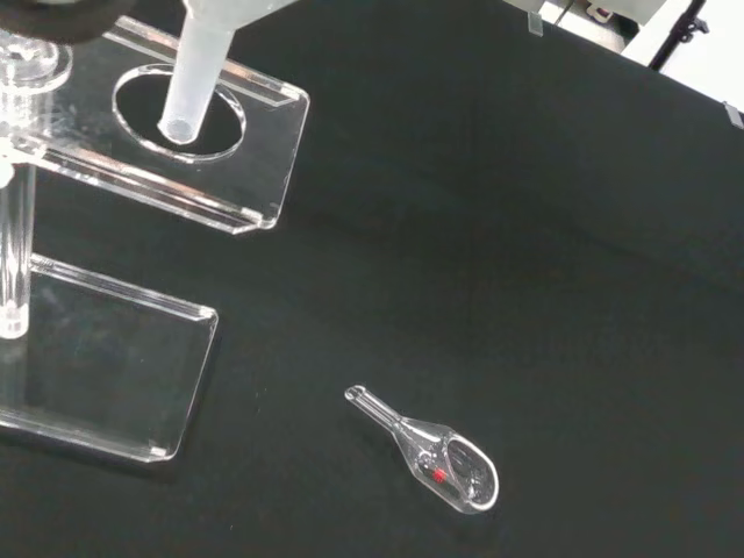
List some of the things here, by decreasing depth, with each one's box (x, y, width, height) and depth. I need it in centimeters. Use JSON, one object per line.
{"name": "clear glass weighing funnel", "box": [345, 386, 154, 128], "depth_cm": 42.3}
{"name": "clear acrylic stand", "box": [0, 19, 308, 444], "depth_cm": 38.5}

